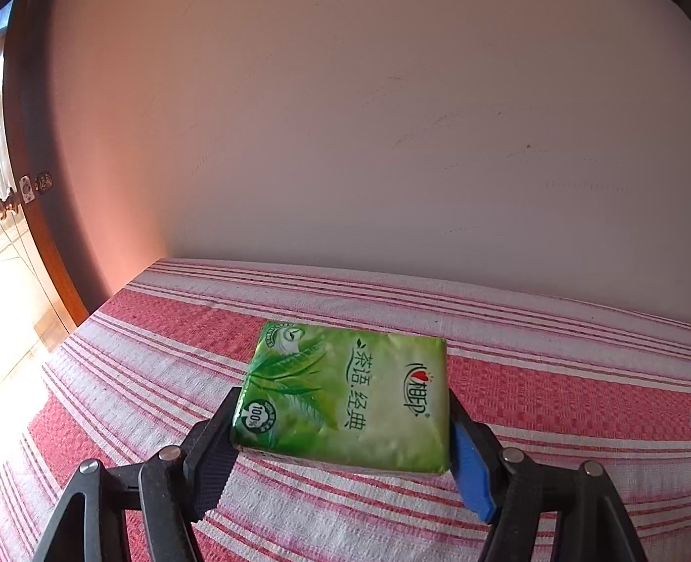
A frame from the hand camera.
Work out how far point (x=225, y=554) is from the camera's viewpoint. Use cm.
Approximately 9.3 centimeters.
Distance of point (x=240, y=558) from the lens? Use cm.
Approximately 9.2 centimeters.
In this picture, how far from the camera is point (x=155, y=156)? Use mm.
Approximately 338 millimeters.
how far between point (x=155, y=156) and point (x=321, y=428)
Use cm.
Approximately 42.5 centimeters.
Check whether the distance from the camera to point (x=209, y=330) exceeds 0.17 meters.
Yes.
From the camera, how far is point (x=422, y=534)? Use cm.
Approximately 10.1 centimeters.
